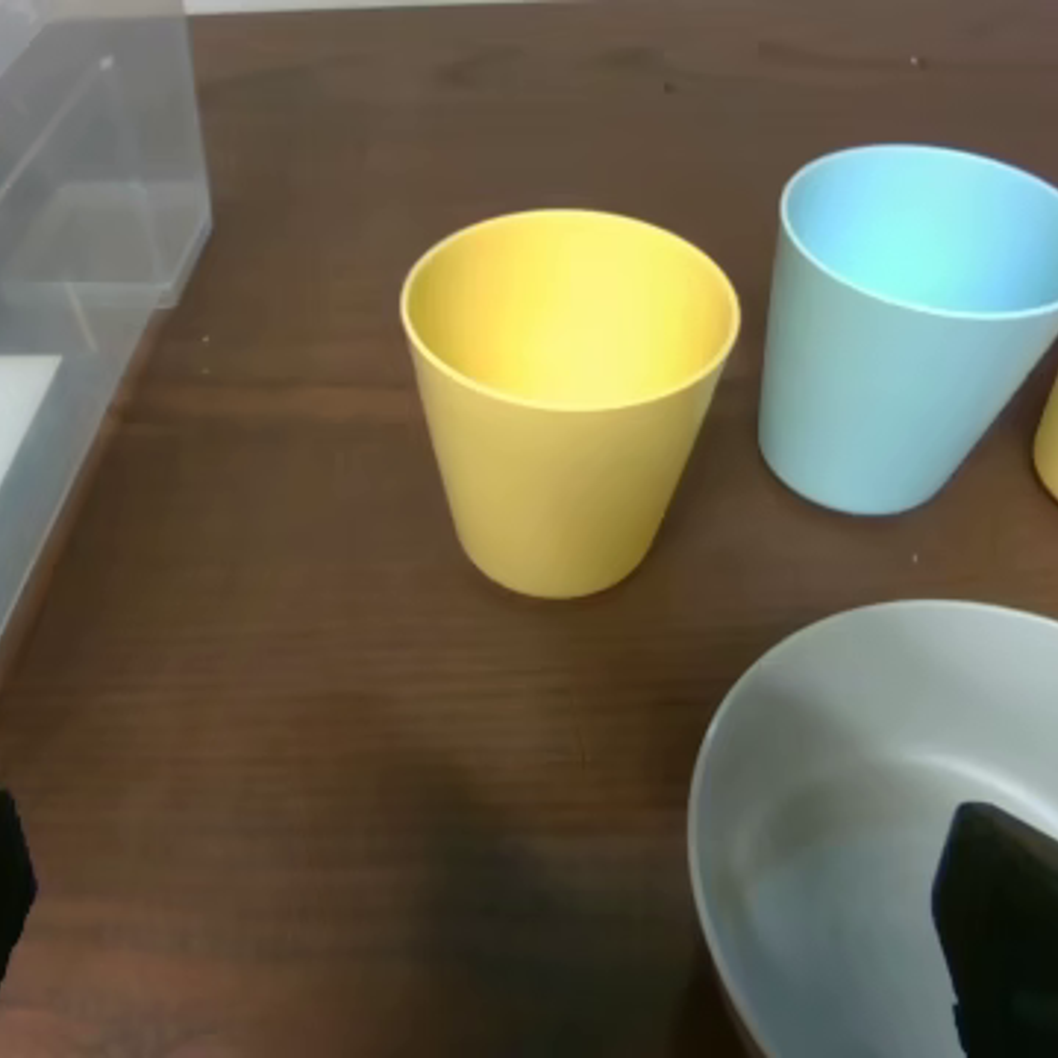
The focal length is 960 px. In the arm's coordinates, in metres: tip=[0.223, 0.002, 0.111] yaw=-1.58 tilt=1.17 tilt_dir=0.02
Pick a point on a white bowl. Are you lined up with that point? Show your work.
White bowl: at (924, 706)
Spot straight below the gripper: below the picture
Error right in the picture ~ 0.097 m
Error up in the picture ~ 0.079 m
Picture right, in the arm's axes = (cos(yaw), sin(yaw)) = (cos(-1.58), sin(-1.58)) = (-0.009, -1.000)
Picture up, in the arm's axes = (-sin(yaw), cos(yaw)) = (1.000, -0.009)
Move = error right * picture right + error up * picture up = 0.097 * (-0.009, -1.000) + 0.079 * (1.000, -0.009) = (0.078, -0.098) m
Goal = tip + move = (0.223, 0.002) + (0.078, -0.098) = (0.301, -0.096) m
Distance to move = sqrt(0.078**2 + (-0.098)**2) = 0.125 m
Lined up (within 0.02 m)? 0.125 >= 0.02, so no
